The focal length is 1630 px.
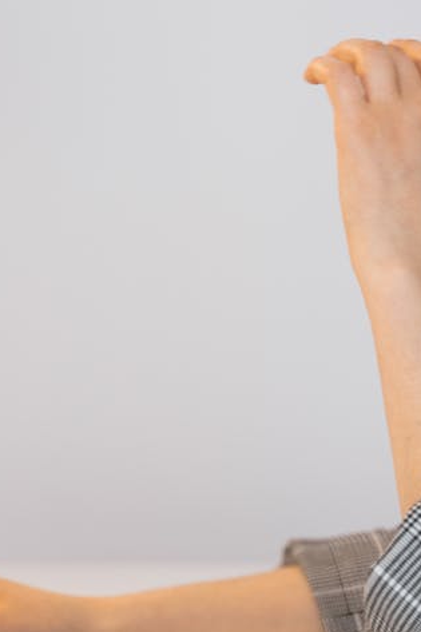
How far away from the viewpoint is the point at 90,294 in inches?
71.3

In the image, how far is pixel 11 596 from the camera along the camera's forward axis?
1.11 m

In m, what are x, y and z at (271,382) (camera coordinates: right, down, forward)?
(0.07, 0.07, 1.82)

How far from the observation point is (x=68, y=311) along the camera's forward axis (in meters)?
1.81

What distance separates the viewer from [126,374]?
182cm

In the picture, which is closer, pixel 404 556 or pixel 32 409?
pixel 404 556

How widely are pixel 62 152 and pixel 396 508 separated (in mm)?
550

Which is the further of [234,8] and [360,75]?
[234,8]

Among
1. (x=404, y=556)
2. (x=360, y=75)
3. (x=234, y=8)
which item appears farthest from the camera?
(x=234, y=8)

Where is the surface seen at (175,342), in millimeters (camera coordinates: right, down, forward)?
(-39, 30, 1815)

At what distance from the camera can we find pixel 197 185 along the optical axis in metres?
1.80

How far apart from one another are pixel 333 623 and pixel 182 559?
685 mm

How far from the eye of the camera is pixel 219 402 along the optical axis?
183 centimetres

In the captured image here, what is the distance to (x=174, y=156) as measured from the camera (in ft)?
5.88

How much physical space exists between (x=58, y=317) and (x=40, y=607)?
74cm

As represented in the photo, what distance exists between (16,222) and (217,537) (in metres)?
0.42

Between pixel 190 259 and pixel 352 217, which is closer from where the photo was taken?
pixel 352 217

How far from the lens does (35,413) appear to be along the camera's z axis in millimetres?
1830

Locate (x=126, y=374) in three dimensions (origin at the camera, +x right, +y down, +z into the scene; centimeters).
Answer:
(-9, 7, 182)

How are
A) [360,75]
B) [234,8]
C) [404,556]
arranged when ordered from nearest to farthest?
[404,556] < [360,75] < [234,8]

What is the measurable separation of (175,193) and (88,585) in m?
0.51

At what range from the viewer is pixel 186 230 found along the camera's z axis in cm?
180

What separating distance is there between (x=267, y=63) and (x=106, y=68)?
0.18 m
